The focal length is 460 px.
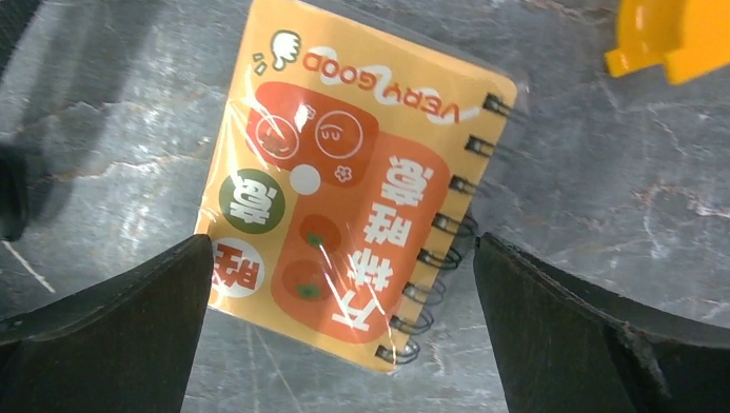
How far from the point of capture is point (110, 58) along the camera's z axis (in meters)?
0.14

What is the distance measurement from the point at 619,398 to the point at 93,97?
0.527 ft

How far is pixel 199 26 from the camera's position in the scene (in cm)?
13.6

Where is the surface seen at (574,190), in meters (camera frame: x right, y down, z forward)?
(0.069, -0.005, 0.152)

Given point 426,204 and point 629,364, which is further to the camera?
point 426,204

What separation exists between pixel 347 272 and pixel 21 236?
0.12 m

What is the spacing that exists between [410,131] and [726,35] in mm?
76

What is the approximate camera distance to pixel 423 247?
14.1 centimetres

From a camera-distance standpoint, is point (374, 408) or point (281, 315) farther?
point (374, 408)

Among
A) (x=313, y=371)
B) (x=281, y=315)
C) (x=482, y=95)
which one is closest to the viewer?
(x=482, y=95)

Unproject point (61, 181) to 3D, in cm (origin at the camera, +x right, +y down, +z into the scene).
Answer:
(-10.6, -0.9, 15.3)

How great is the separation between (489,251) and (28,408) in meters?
0.11

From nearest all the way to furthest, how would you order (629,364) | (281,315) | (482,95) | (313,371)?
(629,364)
(482,95)
(281,315)
(313,371)

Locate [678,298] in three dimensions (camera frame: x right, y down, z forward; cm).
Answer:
(11.0, 3.2, 16.4)

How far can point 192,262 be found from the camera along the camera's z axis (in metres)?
0.13

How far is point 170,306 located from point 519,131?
11.4cm

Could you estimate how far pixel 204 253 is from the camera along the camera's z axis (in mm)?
138

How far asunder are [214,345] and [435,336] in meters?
0.08

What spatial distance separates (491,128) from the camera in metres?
0.13

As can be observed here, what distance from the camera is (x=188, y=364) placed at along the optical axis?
0.411 feet

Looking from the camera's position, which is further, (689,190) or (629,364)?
(689,190)

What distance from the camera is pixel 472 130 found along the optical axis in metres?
0.13

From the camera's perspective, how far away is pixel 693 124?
0.472ft
